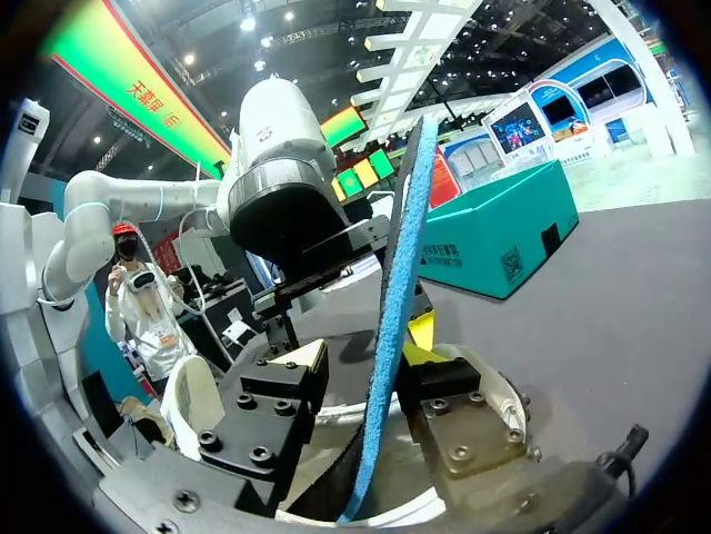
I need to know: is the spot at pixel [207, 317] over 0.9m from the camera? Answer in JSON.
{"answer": true}

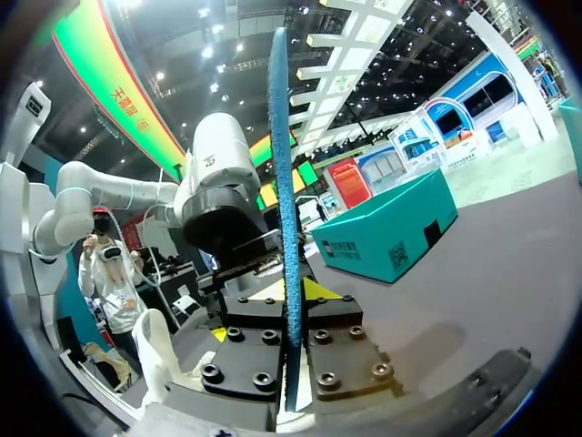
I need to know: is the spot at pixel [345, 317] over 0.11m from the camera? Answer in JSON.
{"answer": false}

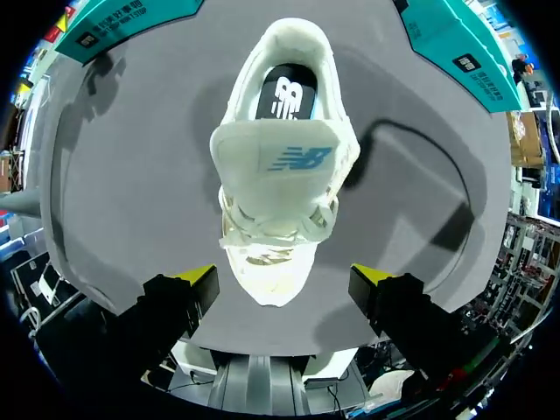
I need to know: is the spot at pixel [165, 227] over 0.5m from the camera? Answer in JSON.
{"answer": false}

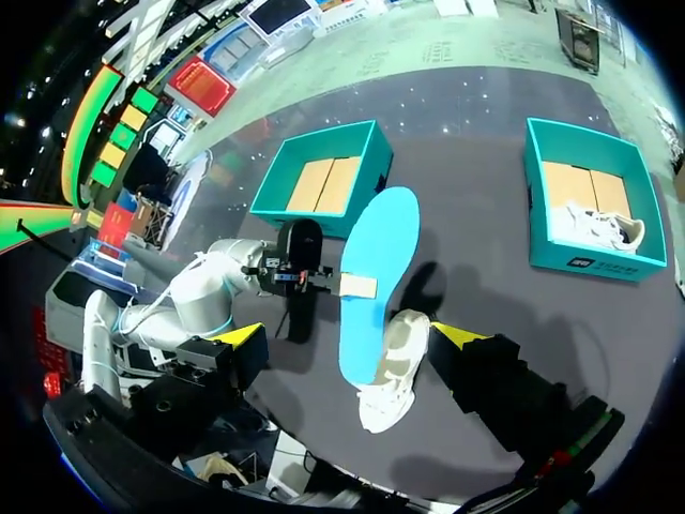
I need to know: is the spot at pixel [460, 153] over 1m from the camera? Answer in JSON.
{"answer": false}

